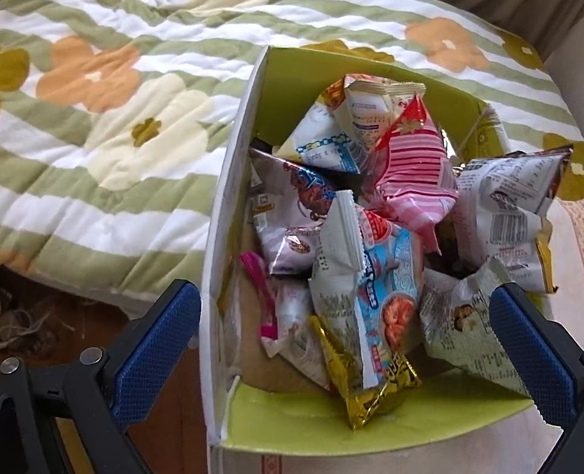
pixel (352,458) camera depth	10.9 inches.
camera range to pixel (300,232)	10.5 inches.
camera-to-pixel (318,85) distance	12.1 inches.
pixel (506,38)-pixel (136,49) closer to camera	Pixel (136,49).
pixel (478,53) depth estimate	34.5 inches.
